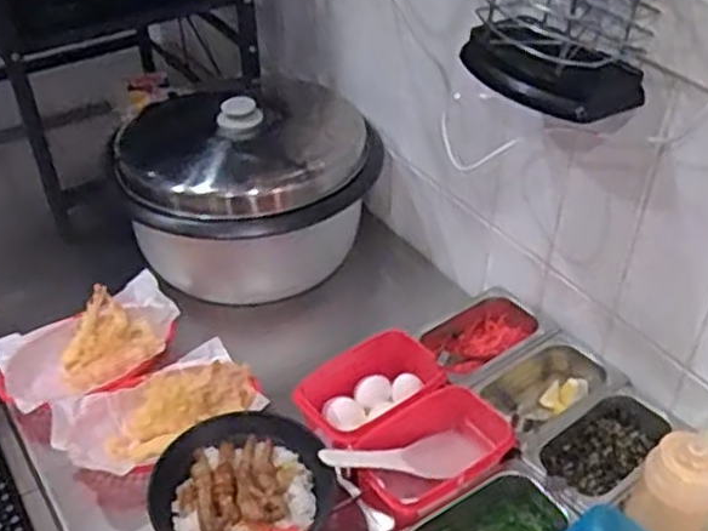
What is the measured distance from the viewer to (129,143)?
1.195 metres

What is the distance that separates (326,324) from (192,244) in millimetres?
223

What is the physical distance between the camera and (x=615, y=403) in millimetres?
911

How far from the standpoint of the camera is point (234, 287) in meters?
1.112

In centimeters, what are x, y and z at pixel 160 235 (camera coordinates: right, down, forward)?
(-24.7, -3.7, 102.7)

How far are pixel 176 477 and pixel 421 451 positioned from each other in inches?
10.18

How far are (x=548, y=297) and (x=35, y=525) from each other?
143.5cm

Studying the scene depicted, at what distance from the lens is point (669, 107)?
74.3cm

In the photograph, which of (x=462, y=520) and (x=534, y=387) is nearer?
(x=462, y=520)

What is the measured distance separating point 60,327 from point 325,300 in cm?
35.8

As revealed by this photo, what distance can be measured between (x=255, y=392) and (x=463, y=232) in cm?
40.9

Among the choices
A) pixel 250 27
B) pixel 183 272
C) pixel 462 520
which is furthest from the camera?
pixel 250 27

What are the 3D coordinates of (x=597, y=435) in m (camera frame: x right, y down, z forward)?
(0.270, 0.190, 0.889)

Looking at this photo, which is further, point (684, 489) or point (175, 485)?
point (175, 485)

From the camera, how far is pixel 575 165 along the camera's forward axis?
876 mm

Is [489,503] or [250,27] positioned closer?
[489,503]

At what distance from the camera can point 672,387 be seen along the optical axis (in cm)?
87.7

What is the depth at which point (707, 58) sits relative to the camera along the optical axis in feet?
2.230

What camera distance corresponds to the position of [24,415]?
923mm

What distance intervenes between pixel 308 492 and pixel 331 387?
0.456 feet

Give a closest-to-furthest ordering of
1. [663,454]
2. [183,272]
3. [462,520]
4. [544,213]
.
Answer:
[663,454], [462,520], [544,213], [183,272]

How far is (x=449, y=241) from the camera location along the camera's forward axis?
1.192 meters

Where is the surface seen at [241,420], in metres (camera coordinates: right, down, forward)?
(-0.122, 0.168, 0.863)
